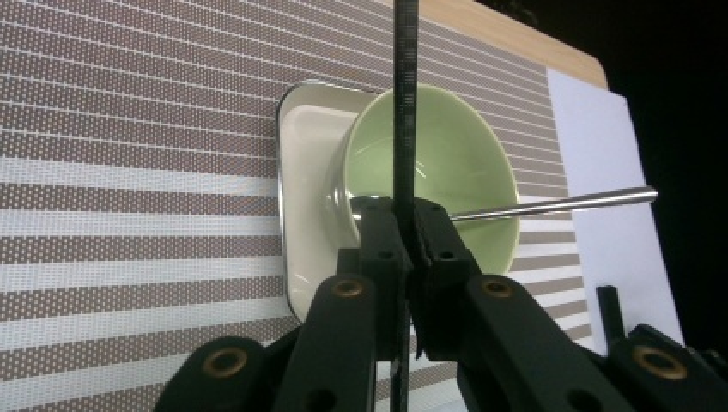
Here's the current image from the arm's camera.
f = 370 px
Question: What's the camera's distance to pixel (x=424, y=383) in meters? Just the number.
Answer: 0.247

Question: How long would a straight line from pixel (x=526, y=72) to pixel (x=445, y=30) be in meters? Just the number.
Answer: 0.114

Question: How much distance lies between pixel (x=229, y=109) and pixel (x=327, y=194), point to point in meters? Just the number.
Answer: 0.075

Question: camera to pixel (x=526, y=72) distance pls
Answer in meters. Just the number.
Answer: 0.390

Question: Tell me the distance from the viewpoint to pixel (x=486, y=327). Answer in meters. Just the number.
Answer: 0.063

Question: Find the distance between pixel (x=424, y=383) and pixel (x=486, y=327). Answer in meters. Just the number.
Answer: 0.209

Question: Please compare pixel (x=327, y=194) and pixel (x=445, y=30) and say which is nearer to the camera.
Answer: pixel (x=327, y=194)

Question: Depth to pixel (x=229, y=109), please. Answer in meters. Just the number.
Answer: 0.212

